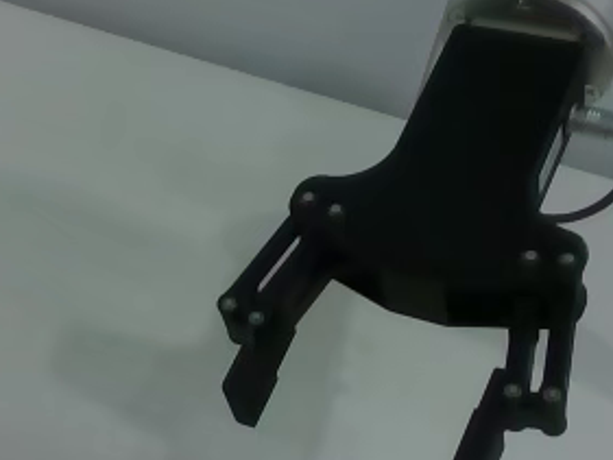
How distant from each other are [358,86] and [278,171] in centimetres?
17.7

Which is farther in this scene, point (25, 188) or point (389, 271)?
point (25, 188)

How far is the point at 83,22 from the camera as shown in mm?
944

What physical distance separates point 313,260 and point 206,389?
0.177 m

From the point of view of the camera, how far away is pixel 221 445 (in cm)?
52.9

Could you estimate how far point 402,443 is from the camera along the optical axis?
0.568 metres

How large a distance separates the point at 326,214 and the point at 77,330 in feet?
0.688

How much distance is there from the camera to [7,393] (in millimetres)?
519

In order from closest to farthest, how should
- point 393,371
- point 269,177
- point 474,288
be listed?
point 474,288, point 393,371, point 269,177

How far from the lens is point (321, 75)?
94.1 centimetres

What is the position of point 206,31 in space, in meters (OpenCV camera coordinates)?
(-0.070, -0.139, 0.937)

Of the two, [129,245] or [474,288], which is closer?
[474,288]

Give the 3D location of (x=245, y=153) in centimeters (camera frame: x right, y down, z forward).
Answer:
(-3.7, -4.6, 79.7)

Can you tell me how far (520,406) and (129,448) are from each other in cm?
18.5

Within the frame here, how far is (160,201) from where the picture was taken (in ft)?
2.326

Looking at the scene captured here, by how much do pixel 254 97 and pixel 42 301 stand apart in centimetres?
33.3

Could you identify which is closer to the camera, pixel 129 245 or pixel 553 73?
pixel 553 73

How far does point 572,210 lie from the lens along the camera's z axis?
0.852 meters

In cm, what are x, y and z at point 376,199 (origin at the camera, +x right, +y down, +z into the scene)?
(2.1, -0.9, 40.1)

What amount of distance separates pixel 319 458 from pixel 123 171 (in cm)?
25.1

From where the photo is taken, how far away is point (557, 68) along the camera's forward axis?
0.421 meters

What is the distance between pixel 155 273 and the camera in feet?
2.094

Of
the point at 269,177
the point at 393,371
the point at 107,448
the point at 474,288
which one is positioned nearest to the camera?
the point at 474,288
